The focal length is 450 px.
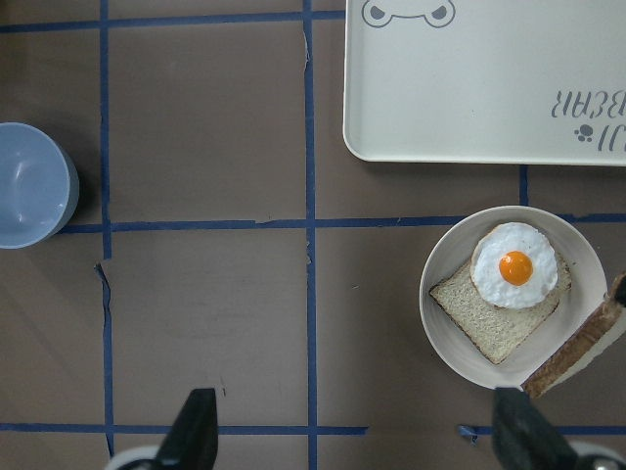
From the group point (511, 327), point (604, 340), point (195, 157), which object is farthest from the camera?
point (195, 157)

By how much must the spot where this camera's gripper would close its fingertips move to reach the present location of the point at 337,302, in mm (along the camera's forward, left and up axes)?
(361, -13, -17)

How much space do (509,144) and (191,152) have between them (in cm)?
36.3

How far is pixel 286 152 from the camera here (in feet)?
1.717

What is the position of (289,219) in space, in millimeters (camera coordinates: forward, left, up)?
(523, 31, 20)

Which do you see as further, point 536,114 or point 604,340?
point 536,114

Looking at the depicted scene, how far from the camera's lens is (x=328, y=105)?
0.521 meters

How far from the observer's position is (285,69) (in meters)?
0.523

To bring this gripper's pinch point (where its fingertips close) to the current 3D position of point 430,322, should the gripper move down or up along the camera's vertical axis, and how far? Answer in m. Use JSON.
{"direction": "down", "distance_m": 0.036}

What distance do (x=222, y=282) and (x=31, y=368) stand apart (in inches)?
9.95

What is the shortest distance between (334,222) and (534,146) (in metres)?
0.240

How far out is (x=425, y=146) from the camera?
20.21 inches

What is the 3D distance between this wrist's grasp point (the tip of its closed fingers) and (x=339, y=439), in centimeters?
40.2

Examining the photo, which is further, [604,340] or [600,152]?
[600,152]

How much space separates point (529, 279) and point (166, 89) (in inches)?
18.06

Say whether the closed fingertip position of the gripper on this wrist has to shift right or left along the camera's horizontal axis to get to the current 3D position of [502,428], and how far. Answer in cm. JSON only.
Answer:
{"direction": "right", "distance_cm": 4.4}

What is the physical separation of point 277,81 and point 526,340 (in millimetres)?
407

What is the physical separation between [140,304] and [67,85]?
272mm

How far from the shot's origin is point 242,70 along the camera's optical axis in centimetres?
52.5

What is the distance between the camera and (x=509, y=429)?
0.436ft

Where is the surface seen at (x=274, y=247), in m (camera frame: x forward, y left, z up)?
(0.524, 0.048, -0.012)

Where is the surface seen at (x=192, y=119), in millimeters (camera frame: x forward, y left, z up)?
(528, 144, 136)

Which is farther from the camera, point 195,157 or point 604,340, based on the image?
point 195,157

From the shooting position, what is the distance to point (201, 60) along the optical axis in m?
0.527

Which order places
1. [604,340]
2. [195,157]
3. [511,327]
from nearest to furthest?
1. [604,340]
2. [511,327]
3. [195,157]

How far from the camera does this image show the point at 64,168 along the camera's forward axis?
52.4 cm

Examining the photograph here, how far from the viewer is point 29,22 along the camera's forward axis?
1.762 ft
